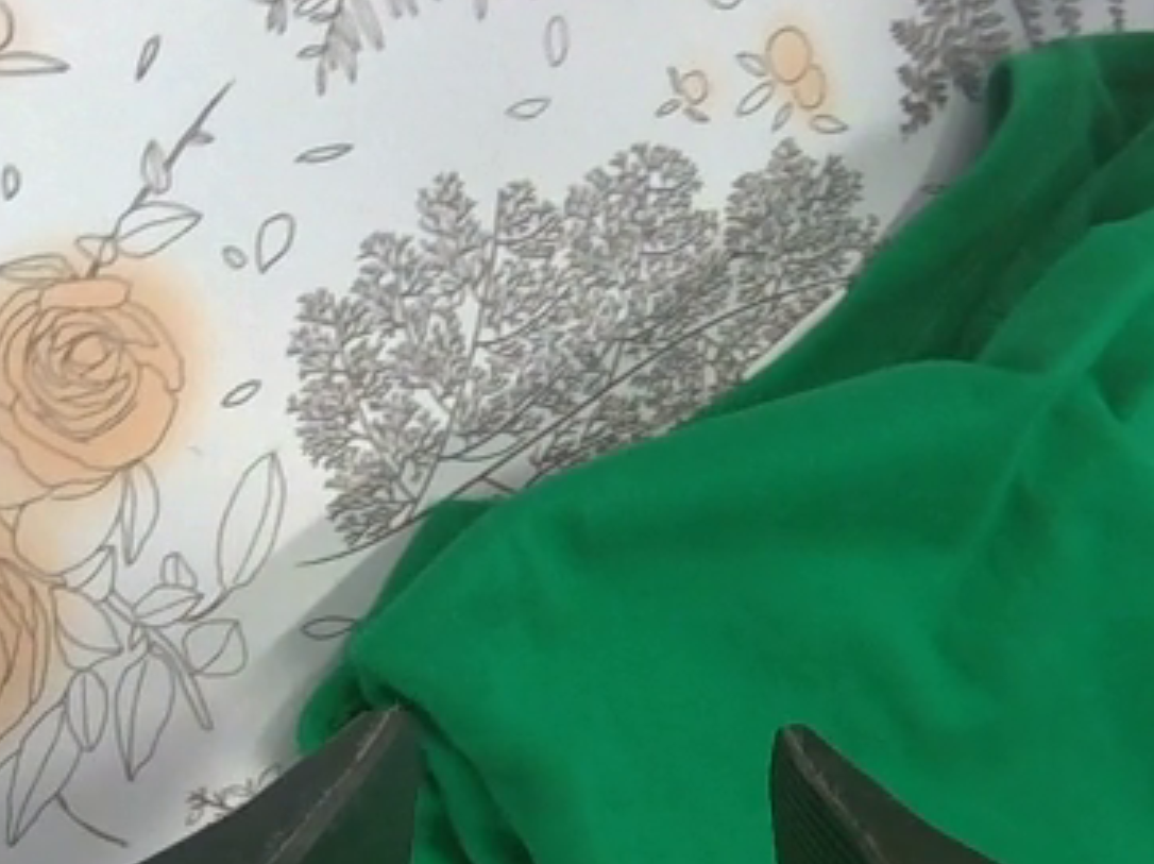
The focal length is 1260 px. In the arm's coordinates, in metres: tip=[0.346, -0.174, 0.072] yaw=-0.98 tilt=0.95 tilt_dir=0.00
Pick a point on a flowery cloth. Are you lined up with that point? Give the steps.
Flowery cloth: at (119, 208)
Where the gripper would land if lowered straight down: (435, 695)
Offset right in the image ≈ -0.034 m
Offset up in the image ≈ 0.066 m
Image right, in the arm's axes = (cos(yaw), sin(yaw)) = (cos(-0.98), sin(-0.98)) = (0.557, -0.830)
Image up, in the arm's axes = (-sin(yaw), cos(yaw)) = (0.830, 0.557)
Move = offset right × image right + offset up × image up = -0.034 × (0.557, -0.830) + 0.066 × (0.830, 0.557) = (0.036, 0.065) m
Target = tip + move = (0.346, -0.174) + (0.036, 0.065) = (0.382, -0.109) m
Distance to move = √(0.036² + 0.065²) = 0.074 m
Lined up (within 0.02 m)? 0.074 ≥ 0.02, so no
